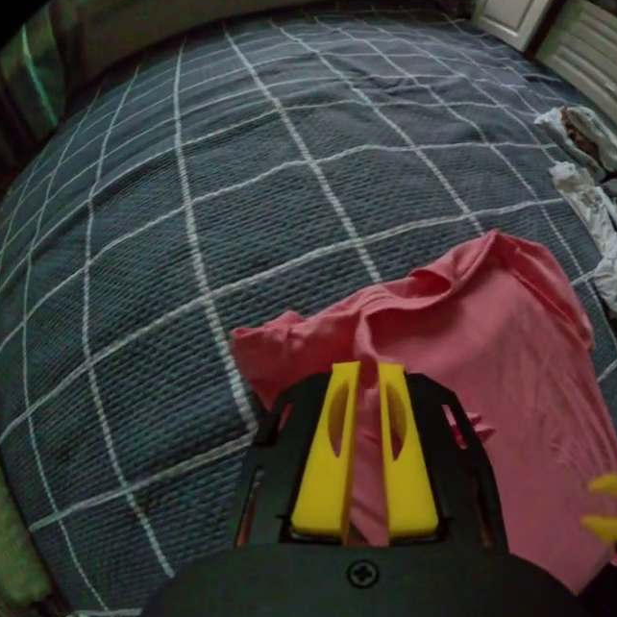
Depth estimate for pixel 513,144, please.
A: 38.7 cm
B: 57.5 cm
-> A
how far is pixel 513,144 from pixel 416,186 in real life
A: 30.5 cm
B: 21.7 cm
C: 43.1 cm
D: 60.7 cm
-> A
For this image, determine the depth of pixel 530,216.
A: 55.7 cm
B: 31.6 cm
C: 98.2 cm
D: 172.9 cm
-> B
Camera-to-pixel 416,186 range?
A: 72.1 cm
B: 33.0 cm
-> B
